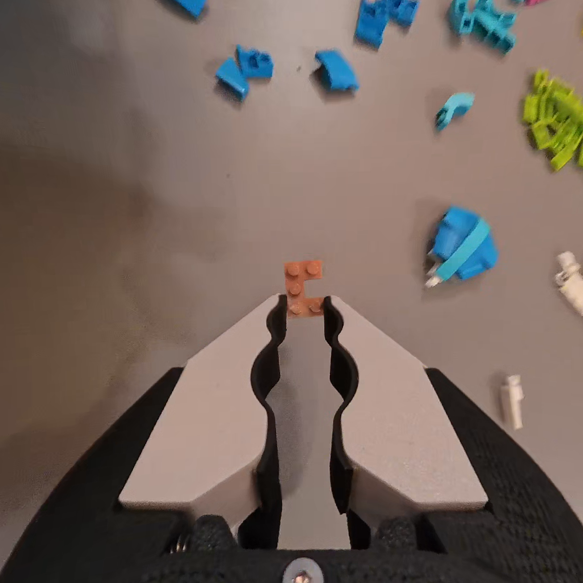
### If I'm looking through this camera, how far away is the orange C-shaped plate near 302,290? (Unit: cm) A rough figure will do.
Approximately 15 cm.

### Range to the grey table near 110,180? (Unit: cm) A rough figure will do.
Approximately 18 cm.

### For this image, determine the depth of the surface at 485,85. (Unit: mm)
Approximately 236 mm.

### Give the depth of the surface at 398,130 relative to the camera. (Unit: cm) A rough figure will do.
Approximately 22 cm.

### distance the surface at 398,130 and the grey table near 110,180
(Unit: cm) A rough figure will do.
Approximately 16 cm.

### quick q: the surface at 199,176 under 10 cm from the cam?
No.

